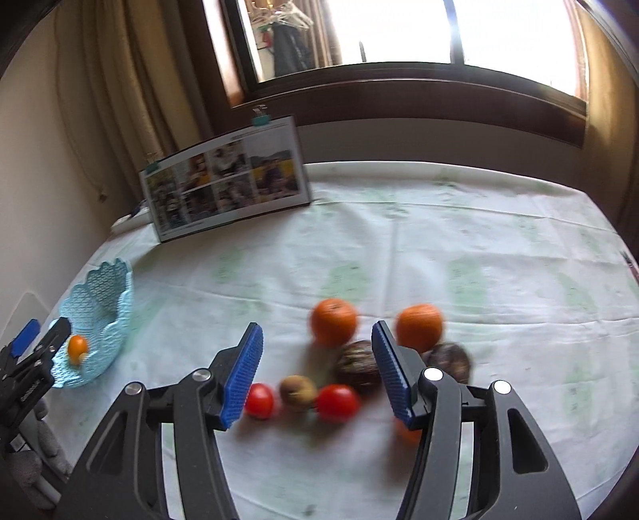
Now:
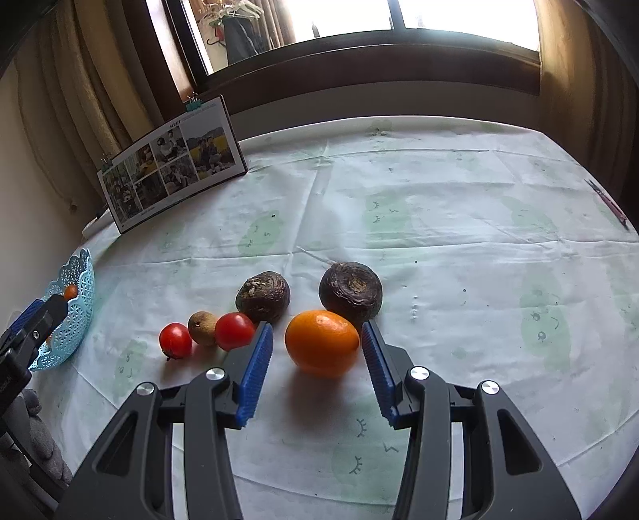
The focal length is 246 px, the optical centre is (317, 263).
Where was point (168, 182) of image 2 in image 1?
[223, 199]
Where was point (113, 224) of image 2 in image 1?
[149, 227]
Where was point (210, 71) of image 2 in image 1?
[261, 78]
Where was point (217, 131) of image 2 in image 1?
[285, 153]
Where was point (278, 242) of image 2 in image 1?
[365, 301]
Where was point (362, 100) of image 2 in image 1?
[418, 135]
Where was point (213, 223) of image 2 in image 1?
[283, 261]
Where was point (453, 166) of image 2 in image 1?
[518, 234]
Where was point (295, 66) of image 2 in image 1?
[355, 90]
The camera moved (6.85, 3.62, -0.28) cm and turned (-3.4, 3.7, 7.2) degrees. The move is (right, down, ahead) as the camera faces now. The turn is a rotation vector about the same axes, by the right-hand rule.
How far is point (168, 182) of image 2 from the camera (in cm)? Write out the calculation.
Match in image 1: (223, 199)
Lens distortion: too large to triangulate
Depth ≈ 34.9 cm
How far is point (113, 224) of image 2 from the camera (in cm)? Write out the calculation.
Match in image 1: (149, 227)
Lens distortion: too large to triangulate
Depth ≈ 43.8 cm
